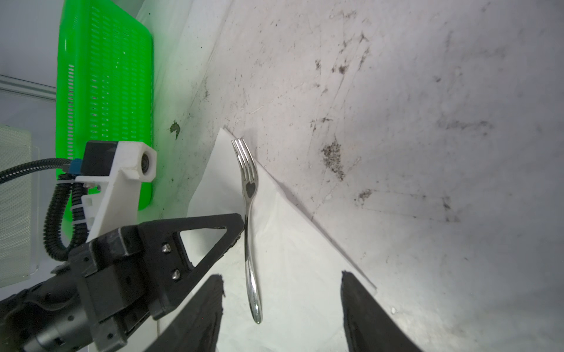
Compare the green plastic basket at [104, 91] and the white paper napkin at [293, 259]: which one is farther from the gripper's fingertips?
Answer: the green plastic basket
The gripper stays where it is. In which sideways direction in the picture should the silver fork at [248, 213] be moved to line up with it?
Answer: right
To put the silver fork at [248, 213] at the green plastic basket at [104, 91], which way in the frame must it move? Answer with up or down.
Answer: up
i'm wondering: would 24cm forward take the fingertips past the silver fork at [248, 213]? (yes/no)
Answer: yes
